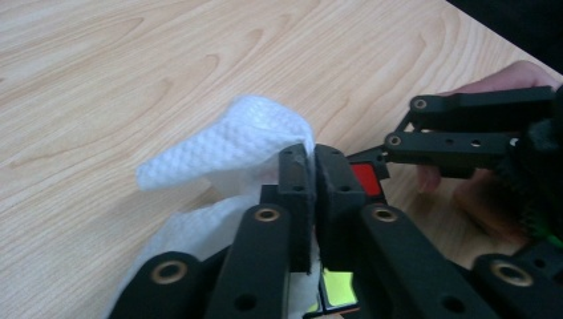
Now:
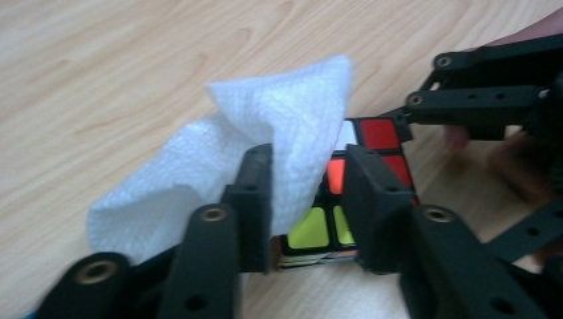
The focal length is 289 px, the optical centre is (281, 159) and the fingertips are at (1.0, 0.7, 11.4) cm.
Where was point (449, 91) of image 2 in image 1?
[425, 133]
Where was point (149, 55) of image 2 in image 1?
[105, 78]
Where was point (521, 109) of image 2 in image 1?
[495, 156]
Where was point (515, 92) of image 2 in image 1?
[489, 139]
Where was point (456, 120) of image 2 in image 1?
[432, 161]
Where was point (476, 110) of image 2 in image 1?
[453, 155]
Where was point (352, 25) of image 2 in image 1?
[321, 58]
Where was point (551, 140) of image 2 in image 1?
[522, 186]
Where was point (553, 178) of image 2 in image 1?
[525, 224]
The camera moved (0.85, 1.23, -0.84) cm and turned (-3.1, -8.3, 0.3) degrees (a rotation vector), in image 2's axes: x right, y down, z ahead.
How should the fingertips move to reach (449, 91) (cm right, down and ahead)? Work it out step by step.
Same point in image 1: (425, 133)
Lens distortion: small
With the camera's turn undone = (425, 133) rotated by (3.1, 8.3, -0.3) degrees = (483, 113)
Disparity in x = 483 - 449 = 34 px
Pixels from centre = 483 - 281 = 202 px
Depth = (focal length * move right - pixels from centre * move ahead) / disparity = (289 * 0.85 - 202 * (-0.84)) / 34 = (245.65 - (-169.68)) / 34 = 415.33 / 34 = 12.2 cm
Right of the camera = (x - centre x) * depth / focal length = (449 - 281) * 12.2 / 289 = 7.1 cm
Down from the camera = (y - centre y) * depth / focal length = (91 - 159) * 12.2 / 289 = -2.9 cm
From the fingertips = (right, down, depth) - fingertips = (7.1, -2.9, 12.2) - (1.0, 0.7, 11.4) = (6.1, -3.6, 0.8) cm
If I closed now, would that point be between the fingertips? no
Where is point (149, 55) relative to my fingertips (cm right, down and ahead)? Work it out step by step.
Same point in image 1: (105, 78)
Lens distortion: small
With the camera's turn undone = (105, 78) rotated by (3.1, 8.3, -0.3) degrees = (155, 68)
Disparity in y = 68 - 55 = 13 px
Pixels from centre = 68 - 159 = -91 px
Depth = (focal length * move down - pixels from centre * move ahead) / disparity = (289 * 1.23 - (-91) * (-0.84)) / 13 = (355.47 - 76.44) / 13 = 279.03 / 13 = 21.5 cm
Right of the camera: about -9.9 cm
Down from the camera: about -7.9 cm
From the fingertips = (right, down, depth) - fingertips = (-9.9, -7.9, 21.5) - (1.0, 0.7, 11.4) = (-10.9, -8.6, 10.1) cm
If I closed now, would that point be between the fingertips? no
